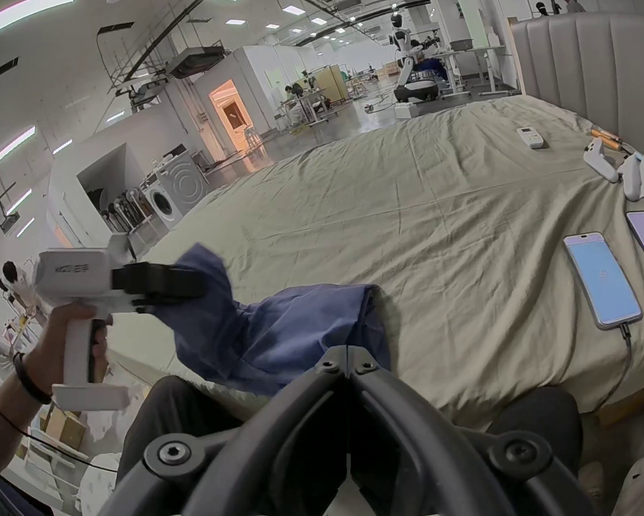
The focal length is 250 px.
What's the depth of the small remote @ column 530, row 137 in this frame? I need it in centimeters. 43.4 cm
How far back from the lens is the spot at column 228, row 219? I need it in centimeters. 87.8 cm
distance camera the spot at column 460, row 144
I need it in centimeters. 57.9 cm
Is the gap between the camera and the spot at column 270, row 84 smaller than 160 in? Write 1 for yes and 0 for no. 0
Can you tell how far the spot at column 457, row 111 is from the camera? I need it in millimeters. 821 mm
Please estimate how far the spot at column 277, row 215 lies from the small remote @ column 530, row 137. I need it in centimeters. 72.7 cm
